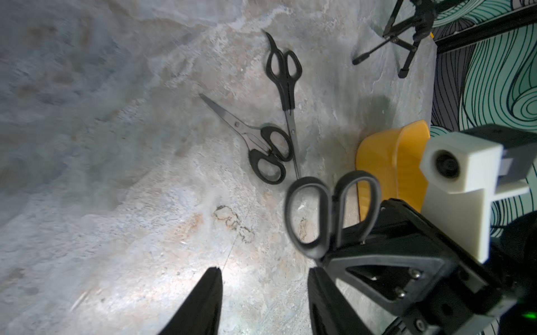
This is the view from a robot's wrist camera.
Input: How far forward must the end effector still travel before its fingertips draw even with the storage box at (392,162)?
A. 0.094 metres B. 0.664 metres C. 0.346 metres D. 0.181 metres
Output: D
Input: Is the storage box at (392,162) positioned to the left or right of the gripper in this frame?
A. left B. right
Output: B
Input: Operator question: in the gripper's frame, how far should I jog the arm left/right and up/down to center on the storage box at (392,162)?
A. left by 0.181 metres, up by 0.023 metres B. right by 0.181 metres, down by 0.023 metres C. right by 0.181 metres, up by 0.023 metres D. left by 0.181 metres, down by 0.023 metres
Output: B
